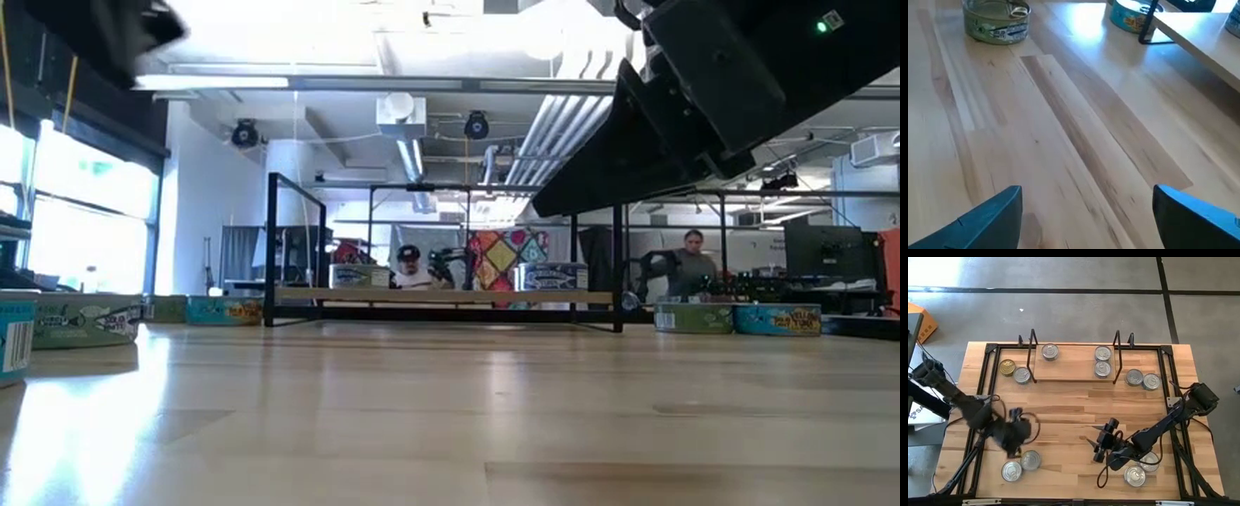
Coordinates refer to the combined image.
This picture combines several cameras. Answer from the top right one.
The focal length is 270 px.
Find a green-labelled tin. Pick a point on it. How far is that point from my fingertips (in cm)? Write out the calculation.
Where the fingertips would meet: pixel (1091, 195), depth ≈ 10.9 cm
Green-labelled tin: pixel (997, 21), depth ≈ 32.2 cm
Forward = object depth - fingertip depth = 32.2 - 10.9 = 21.3 cm
Right of the fingertips ≈ -9.3 cm
Down from the fingertips ≈ -17.3 cm
Distance = √(forward² + right² + down²) = √(21.3² + (-9.3)² + (-17.3)²) = 29.0 cm
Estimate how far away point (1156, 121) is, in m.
0.294
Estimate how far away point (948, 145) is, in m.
0.221
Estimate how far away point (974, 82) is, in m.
0.284
